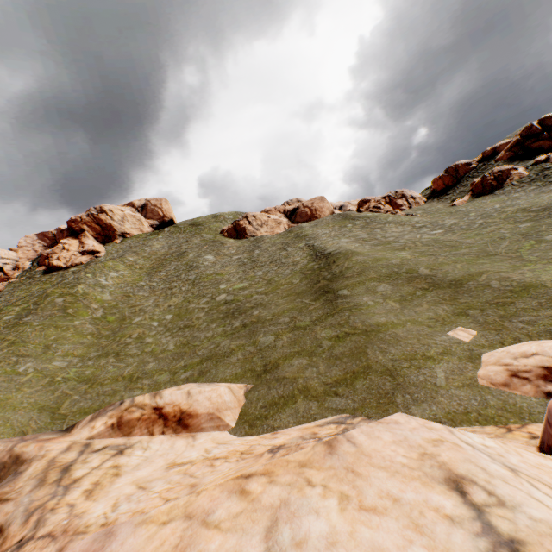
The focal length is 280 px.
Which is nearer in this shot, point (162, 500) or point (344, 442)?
point (344, 442)

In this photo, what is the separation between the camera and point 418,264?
68.3 ft

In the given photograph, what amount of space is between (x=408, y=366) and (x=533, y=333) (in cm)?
521

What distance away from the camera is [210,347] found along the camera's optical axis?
795 inches

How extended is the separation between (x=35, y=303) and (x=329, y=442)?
129ft

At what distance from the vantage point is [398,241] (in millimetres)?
29188

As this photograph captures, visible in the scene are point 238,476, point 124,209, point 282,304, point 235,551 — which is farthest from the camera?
point 124,209

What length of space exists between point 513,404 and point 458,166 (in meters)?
57.4

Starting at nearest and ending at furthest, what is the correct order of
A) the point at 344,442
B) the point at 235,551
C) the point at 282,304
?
1. the point at 235,551
2. the point at 344,442
3. the point at 282,304

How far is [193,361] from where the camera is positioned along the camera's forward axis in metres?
18.9

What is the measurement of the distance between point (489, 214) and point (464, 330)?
2523 cm

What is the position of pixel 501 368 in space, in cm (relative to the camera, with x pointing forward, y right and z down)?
(962, 786, 323)

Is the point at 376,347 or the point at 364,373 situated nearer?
the point at 364,373

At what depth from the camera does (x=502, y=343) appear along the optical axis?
11164mm

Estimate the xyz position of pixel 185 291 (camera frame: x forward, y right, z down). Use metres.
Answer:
(34.38, -11.23, 1.88)

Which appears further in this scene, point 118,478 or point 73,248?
point 73,248

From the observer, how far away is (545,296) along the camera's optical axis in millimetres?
12695

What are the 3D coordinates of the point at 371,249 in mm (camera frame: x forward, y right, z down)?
(27281, 9421, -2600)

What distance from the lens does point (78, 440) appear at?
10.6 m

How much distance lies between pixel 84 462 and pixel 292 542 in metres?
9.96

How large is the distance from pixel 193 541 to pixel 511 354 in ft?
39.2

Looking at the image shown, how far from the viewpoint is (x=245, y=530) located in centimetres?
249

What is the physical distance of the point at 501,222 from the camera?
26.4m
